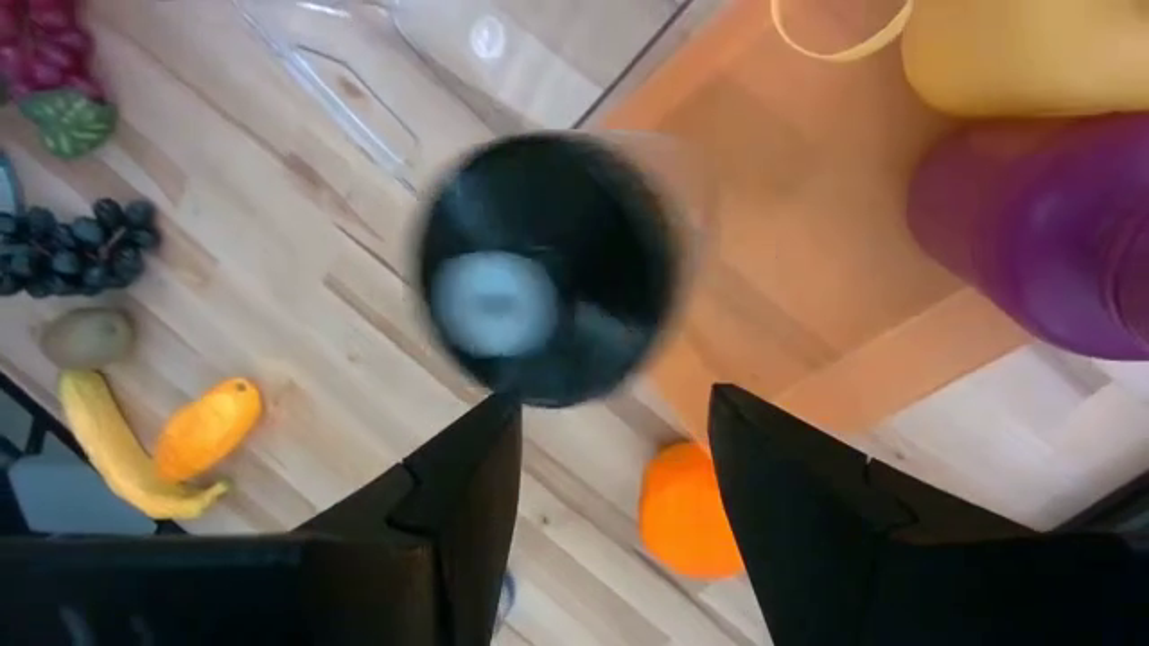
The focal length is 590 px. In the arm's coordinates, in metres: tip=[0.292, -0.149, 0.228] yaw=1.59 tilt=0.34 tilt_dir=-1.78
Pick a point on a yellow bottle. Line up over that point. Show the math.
Yellow bottle: pixel (1024, 52)
Going straight down, the gripper lands at: (731, 244)
Gap right in the picture ≈ 0.084 m
Gap up in the picture ≈ 0.076 m
Picture right, in the arm's axes = (cos(yaw), sin(yaw)) = (cos(1.59), sin(1.59)) = (-0.019, 1.000)
Picture up, in the arm's axes = (-sin(yaw), cos(yaw)) = (-1.000, -0.019)
Move = gap right × picture right + gap up × picture up = 0.084 × (-0.019, 1.000) + 0.076 × (-1.000, -0.019) = (-0.078, 0.083) m
New position = tip + move = (0.292, -0.149) + (-0.078, 0.083) = (0.214, -0.066) m
Length of the move = √((-0.078)² + 0.083²) = 0.114 m
Lined up before moving (within 0.02 m)? 0.114 ≥ 0.02, so no
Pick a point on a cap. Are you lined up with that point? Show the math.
Cap: pixel (546, 270)
Going straight down, the gripper lands at: (731, 244)
Gap right in the picture ≈ -0.023 m
Gap up in the picture ≈ 0.024 m (as if seen from straight overhead; perspective puts the point's pixel below the landing spot)
Picture right, in the arm's axes = (cos(yaw), sin(yaw)) = (cos(1.59), sin(1.59)) = (-0.019, 1.000)
Picture up, in the arm's axes = (-sin(yaw), cos(yaw)) = (-1.000, -0.019)
Move = gap right × picture right + gap up × picture up = -0.023 × (-0.019, 1.000) + 0.024 × (-1.000, -0.019) = (-0.024, -0.023) m
New position = tip + move = (0.292, -0.149) + (-0.024, -0.023) = (0.268, -0.172) m
Length of the move = √((-0.024)² + (-0.023)²) = 0.033 m
Lined up (within 0.02 m)? 0.033 ≥ 0.02, so no
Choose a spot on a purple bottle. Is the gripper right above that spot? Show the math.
Purple bottle: pixel (1031, 234)
Going straight down, the gripper lands at: (731, 244)
Gap right in the picture ≈ 0.092 m
Gap up in the picture ≈ 0.027 m
Picture right, in the arm's axes = (cos(yaw), sin(yaw)) = (cos(1.59), sin(1.59)) = (-0.019, 1.000)
Picture up, in the arm's axes = (-sin(yaw), cos(yaw)) = (-1.000, -0.019)
Move = gap right × picture right + gap up × picture up = 0.092 × (-0.019, 1.000) + 0.027 × (-1.000, -0.019) = (-0.029, 0.091) m
New position = tip + move = (0.292, -0.149) + (-0.029, 0.091) = (0.263, -0.058) m
Length of the move = √((-0.029)² + 0.091²) = 0.096 m
Lined up (within 0.02 m)? 0.096 ≥ 0.02, so no
